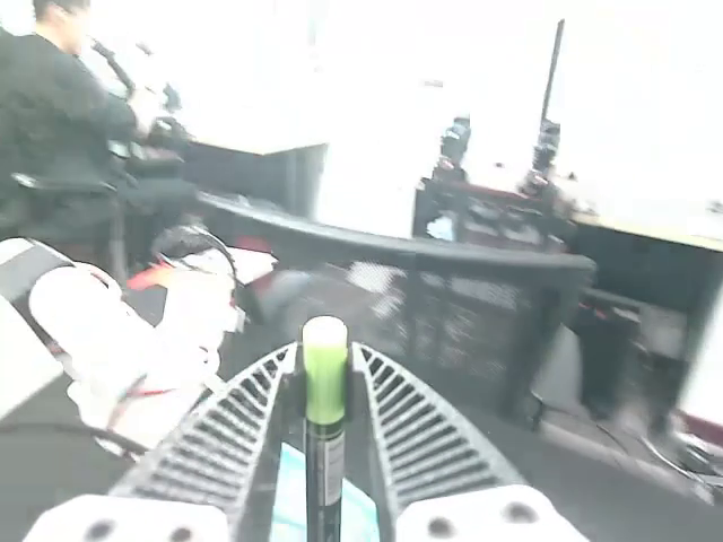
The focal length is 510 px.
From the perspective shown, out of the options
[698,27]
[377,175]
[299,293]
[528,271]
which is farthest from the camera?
[377,175]

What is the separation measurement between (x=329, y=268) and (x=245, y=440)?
491 mm

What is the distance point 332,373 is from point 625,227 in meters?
1.387

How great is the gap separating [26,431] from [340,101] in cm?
205.5

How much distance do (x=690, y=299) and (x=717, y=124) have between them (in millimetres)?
470

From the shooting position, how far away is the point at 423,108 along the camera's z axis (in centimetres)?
204.8

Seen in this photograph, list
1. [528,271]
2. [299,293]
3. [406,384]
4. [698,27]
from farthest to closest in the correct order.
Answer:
1. [698,27]
2. [299,293]
3. [528,271]
4. [406,384]

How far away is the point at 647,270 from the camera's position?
1.452 metres

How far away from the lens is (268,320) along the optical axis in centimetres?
70.8

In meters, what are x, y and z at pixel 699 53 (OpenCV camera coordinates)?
(0.860, -0.527, 1.277)

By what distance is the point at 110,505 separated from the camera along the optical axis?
75 mm

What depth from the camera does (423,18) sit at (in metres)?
1.951

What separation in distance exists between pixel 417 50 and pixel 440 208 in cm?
92.9

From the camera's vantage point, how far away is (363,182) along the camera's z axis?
2349 mm

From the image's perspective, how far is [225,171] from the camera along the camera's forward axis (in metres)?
2.213

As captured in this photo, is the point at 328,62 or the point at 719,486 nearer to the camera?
the point at 719,486

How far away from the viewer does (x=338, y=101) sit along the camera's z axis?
234.1cm

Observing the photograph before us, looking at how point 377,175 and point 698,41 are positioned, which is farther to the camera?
point 377,175

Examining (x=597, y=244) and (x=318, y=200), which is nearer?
(x=597, y=244)

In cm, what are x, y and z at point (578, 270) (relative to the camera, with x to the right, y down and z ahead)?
(21.5, 0.6, 49.4)

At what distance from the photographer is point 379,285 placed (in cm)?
58.7

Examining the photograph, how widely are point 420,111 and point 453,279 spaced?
163.5 centimetres

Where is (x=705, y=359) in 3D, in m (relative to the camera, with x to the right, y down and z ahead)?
(0.990, 0.269, 1.452)
